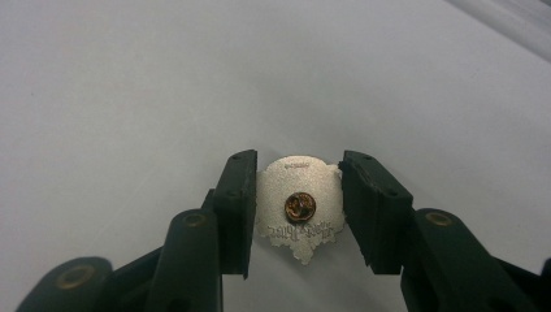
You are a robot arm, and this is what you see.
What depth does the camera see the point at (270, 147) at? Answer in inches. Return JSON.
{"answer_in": 5.4}
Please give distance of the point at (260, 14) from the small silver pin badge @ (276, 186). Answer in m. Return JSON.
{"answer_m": 0.098}
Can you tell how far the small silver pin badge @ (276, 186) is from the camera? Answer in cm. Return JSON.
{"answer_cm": 10.1}
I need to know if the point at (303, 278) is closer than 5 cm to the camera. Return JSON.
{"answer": false}
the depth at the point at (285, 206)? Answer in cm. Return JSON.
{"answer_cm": 9.7}
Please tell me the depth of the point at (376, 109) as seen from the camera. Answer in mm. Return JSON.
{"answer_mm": 138}
